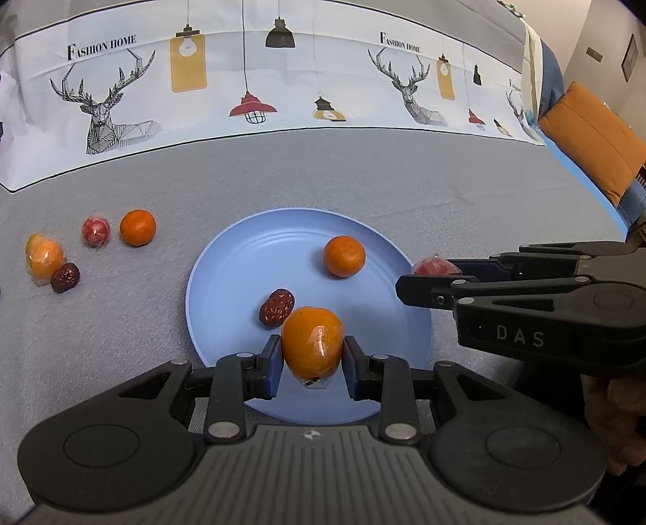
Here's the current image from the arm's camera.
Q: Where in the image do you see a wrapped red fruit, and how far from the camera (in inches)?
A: (434,267), 6.9 in
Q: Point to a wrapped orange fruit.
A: (312,343)
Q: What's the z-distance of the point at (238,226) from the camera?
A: 10.3 in
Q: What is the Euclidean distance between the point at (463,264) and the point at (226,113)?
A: 16.6 in
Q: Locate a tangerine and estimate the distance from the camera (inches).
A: (344,255), 10.2 in
